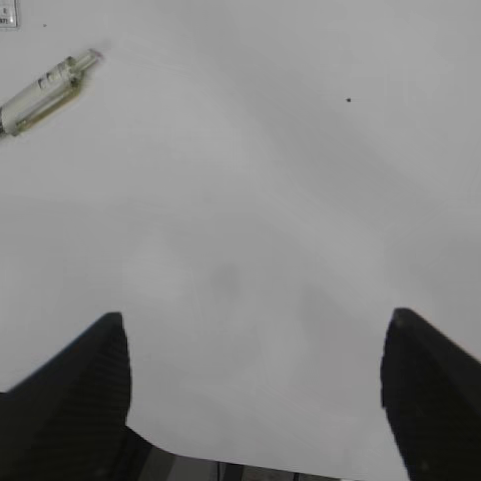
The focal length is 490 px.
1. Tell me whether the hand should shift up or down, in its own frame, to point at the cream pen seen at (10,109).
up
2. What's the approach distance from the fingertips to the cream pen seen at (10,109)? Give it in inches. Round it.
about 6 in
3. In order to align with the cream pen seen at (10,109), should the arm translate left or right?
left
